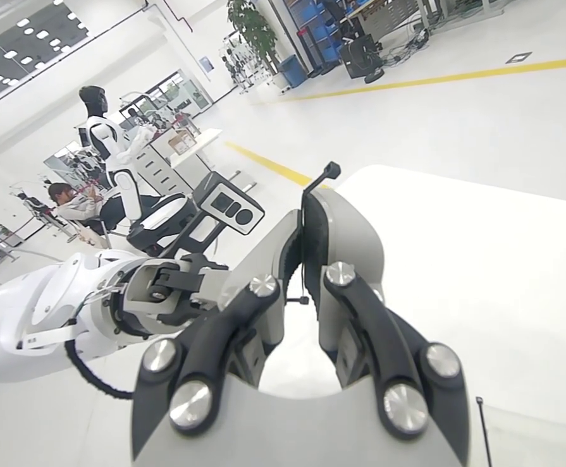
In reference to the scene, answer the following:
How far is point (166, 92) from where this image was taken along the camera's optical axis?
5774mm

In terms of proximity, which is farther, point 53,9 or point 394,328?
point 53,9

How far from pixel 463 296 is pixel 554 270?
0.323ft

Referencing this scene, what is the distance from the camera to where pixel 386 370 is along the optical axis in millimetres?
65

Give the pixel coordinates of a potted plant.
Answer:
[251,23]

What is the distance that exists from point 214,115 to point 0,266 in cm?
445.1

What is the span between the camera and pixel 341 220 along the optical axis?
104 millimetres

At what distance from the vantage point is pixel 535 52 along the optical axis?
1.753 metres

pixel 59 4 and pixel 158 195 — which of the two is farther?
pixel 59 4

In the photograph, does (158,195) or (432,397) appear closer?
(432,397)

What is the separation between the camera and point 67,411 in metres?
2.046

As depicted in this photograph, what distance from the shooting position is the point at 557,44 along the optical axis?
1.671 m

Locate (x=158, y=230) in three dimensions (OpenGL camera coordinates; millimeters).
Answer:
(-1185, 45, -2796)

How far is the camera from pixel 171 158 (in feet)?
9.678

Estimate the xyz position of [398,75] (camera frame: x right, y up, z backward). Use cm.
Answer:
(128.7, 175.8, -286.2)

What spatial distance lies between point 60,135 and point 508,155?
682.1cm

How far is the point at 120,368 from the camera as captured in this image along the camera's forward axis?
79.25 inches

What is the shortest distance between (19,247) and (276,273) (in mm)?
6705

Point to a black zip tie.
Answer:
[331, 169]
